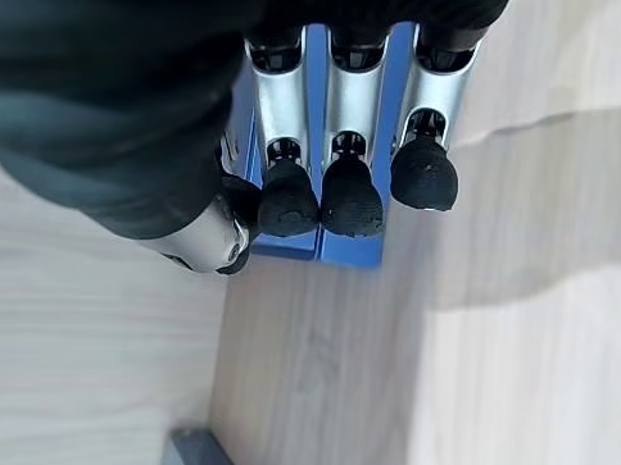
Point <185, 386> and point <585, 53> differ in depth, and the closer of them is point <585, 53>.
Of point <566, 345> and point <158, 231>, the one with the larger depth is point <566, 345>.
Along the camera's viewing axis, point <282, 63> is 11cm out.
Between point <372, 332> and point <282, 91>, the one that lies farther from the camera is point <372, 332>.
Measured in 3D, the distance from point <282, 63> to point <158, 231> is 6cm.
